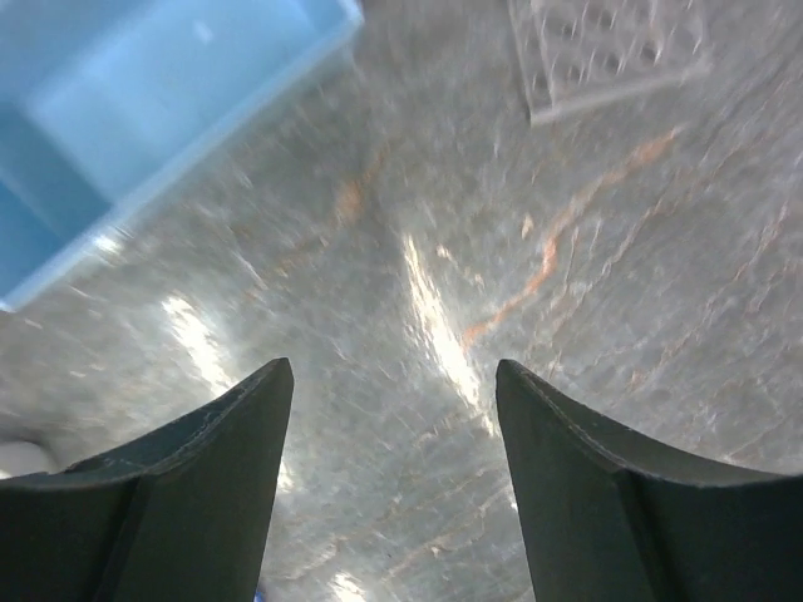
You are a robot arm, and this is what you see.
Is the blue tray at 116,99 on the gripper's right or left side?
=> left
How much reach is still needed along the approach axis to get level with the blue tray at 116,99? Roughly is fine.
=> 14 centimetres
